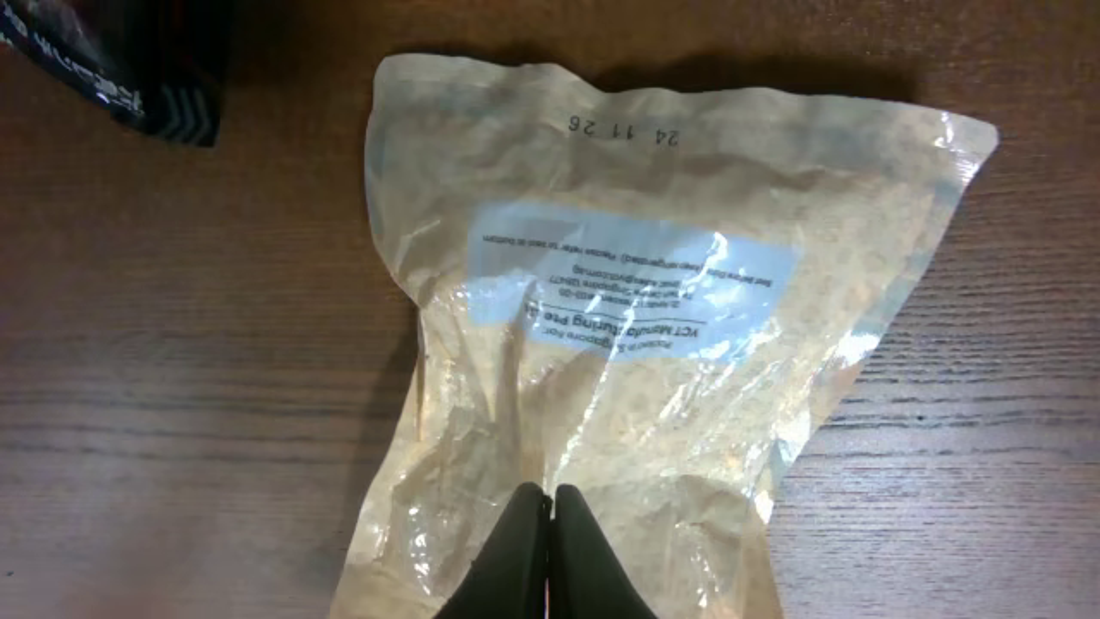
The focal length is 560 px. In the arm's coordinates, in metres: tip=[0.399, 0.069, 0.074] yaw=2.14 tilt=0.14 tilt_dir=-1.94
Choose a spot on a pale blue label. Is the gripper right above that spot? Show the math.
Pale blue label: at (635, 296)
Where the gripper would land: (562, 379)
Offset right in the picture ≈ 0.018 m
Offset up in the picture ≈ 0.022 m
Picture right, in the arm's axes = (cos(yaw), sin(yaw)) = (cos(2.14), sin(2.14)) = (-0.539, 0.842)
Picture up, in the arm's axes = (-sin(yaw), cos(yaw)) = (-0.842, -0.539)
Move = offset right × picture right + offset up × picture up = 0.018 × (-0.539, 0.842) + 0.022 × (-0.842, -0.539) = (-0.028, 0.003) m
Target = tip + move = (0.399, 0.069) + (-0.028, 0.003) = (0.371, 0.072) m
Distance to move = √((-0.028)² + 0.003²) = 0.028 m
Lined up (within 0.02 m)? 0.028 ≥ 0.02, so no
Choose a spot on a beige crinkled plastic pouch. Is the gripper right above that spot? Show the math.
Beige crinkled plastic pouch: at (690, 465)
Where the gripper would land: (562, 379)
Offset right in the picture ≈ 0.036 m
Offset up in the picture ≈ -0.029 m
Picture right, in the arm's axes = (cos(yaw), sin(yaw)) = (cos(2.14), sin(2.14)) = (-0.539, 0.842)
Picture up, in the arm's axes = (-sin(yaw), cos(yaw)) = (-0.842, -0.539)
Move = offset right × picture right + offset up × picture up = 0.036 × (-0.539, 0.842) + (-0.029) × (-0.842, -0.539) = (0.005, 0.046) m
Target = tip + move = (0.399, 0.069) + (0.005, 0.046) = (0.404, 0.115) m
Distance to move = √(0.005² + 0.046²) = 0.046 m
Lined up (within 0.02 m)? 0.046 ≥ 0.02, so no
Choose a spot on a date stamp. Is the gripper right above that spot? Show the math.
Date stamp: at (628, 128)
Where the gripper would land: (562, 379)
Offset right in the picture ≈ 0.015 m
Offset up in the picture ≈ 0.062 m
Picture right, in the arm's axes = (cos(yaw), sin(yaw)) = (cos(2.14), sin(2.14)) = (-0.539, 0.842)
Picture up, in the arm's axes = (-sin(yaw), cos(yaw)) = (-0.842, -0.539)
Move = offset right × picture right + offset up × picture up = 0.015 × (-0.539, 0.842) + 0.062 × (-0.842, -0.539) = (-0.060, -0.021) m
Target = tip + move = (0.399, 0.069) + (-0.060, -0.021) = (0.339, 0.048) m
Distance to move = √((-0.060)² + (-0.021)²) = 0.064 m
Lined up (within 0.02 m)? 0.064 ≥ 0.02, so no
